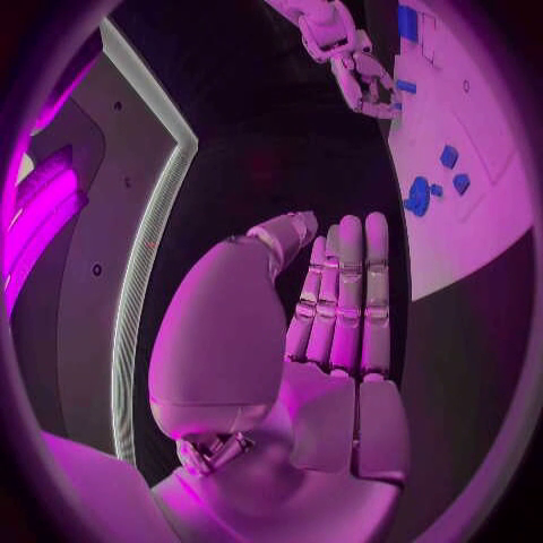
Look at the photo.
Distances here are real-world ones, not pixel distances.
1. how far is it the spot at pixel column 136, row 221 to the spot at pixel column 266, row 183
133.7 cm
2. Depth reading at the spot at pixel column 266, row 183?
87.9 cm
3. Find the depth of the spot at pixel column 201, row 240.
104.1 cm
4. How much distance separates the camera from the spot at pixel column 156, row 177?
124.9 cm
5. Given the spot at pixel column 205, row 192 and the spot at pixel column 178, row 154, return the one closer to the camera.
the spot at pixel column 205, row 192
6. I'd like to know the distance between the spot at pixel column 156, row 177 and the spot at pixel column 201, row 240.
97.8 cm
